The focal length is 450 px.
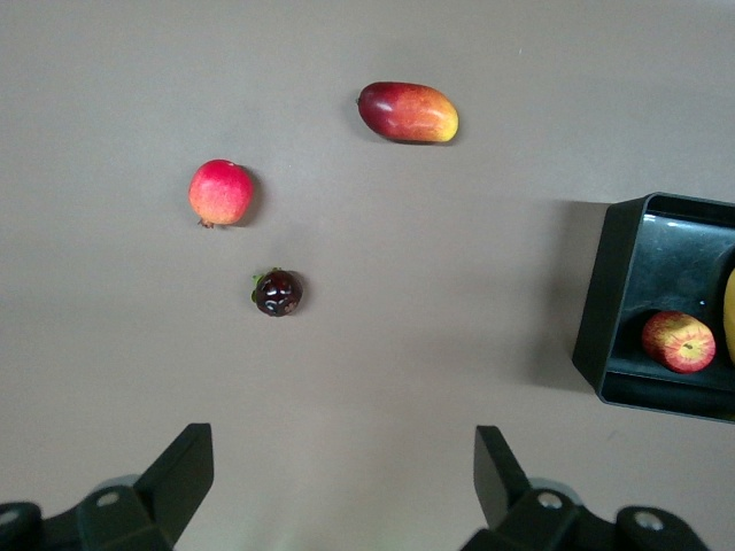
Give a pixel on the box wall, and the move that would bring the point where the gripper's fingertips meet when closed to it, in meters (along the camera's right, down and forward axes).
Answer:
[609, 332], offset (0.285, -0.002, 0.347)

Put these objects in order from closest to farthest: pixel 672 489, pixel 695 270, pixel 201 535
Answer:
pixel 695 270
pixel 672 489
pixel 201 535

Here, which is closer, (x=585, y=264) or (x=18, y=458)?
(x=585, y=264)

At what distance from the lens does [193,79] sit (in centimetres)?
57.1

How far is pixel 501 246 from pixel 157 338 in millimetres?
492

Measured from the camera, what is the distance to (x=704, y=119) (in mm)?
552

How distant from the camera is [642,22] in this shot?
0.538 m

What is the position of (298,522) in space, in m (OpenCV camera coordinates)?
(-0.110, 0.363, 0.662)

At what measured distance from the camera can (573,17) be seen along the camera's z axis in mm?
540

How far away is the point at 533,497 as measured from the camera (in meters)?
0.106

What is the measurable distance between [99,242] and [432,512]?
0.610 metres

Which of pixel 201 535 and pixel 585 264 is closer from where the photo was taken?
pixel 585 264

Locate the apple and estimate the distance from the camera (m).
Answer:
[678,342], 0.525 m

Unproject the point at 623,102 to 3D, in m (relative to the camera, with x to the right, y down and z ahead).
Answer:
(0.316, -0.223, 0.553)

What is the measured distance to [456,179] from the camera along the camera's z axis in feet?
1.891

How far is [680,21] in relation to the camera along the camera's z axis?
536 mm

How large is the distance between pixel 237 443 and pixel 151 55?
541 millimetres

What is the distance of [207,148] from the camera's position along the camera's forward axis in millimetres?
584

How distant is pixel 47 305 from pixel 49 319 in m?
0.020
